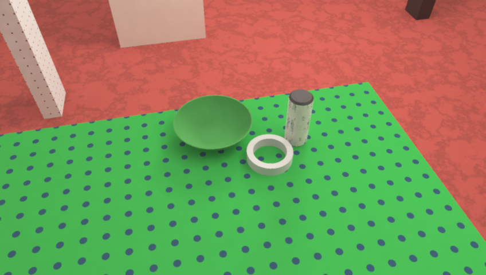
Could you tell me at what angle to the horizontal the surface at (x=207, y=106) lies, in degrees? about 46 degrees
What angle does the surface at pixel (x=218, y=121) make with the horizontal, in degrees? about 2 degrees
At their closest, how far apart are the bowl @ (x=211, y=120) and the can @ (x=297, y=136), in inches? about 3.0 in
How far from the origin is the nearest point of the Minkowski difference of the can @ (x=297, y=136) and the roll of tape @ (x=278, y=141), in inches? about 0.3 in
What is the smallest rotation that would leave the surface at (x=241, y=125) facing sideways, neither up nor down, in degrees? about 51 degrees
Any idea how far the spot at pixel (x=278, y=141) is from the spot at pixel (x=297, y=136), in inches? about 1.8 in
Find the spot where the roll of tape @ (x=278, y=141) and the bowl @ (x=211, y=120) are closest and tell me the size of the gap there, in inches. about 0.6 in
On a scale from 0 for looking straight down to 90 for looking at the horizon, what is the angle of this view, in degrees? about 44 degrees
